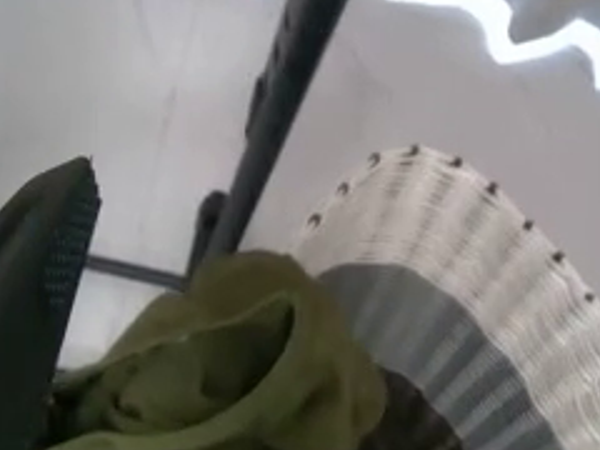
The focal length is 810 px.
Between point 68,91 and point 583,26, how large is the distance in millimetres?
826

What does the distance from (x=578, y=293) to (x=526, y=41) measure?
80.7cm

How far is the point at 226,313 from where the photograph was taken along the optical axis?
0.485 m

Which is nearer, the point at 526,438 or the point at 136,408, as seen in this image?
the point at 136,408

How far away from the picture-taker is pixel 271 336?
45.4 cm

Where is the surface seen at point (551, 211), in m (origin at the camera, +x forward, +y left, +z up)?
(1.193, -0.374, 0.021)

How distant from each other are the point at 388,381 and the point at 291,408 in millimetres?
442

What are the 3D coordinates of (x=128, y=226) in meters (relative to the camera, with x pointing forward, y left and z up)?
(1.031, 0.212, -0.001)

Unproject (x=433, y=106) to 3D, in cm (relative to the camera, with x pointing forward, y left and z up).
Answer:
(122.9, -20.5, 18.1)

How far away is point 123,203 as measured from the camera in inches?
41.05

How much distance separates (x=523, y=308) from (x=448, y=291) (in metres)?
0.085

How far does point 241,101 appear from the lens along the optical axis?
115.2 centimetres

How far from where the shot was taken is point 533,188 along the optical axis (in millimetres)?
1204

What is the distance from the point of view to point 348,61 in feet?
4.026

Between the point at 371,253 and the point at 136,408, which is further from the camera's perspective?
the point at 371,253

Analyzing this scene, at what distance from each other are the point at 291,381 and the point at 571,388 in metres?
0.321

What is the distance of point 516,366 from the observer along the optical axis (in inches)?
28.22

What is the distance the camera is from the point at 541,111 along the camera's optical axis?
1.275 m

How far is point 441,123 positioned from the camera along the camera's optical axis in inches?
47.98

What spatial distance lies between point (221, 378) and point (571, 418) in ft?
1.131
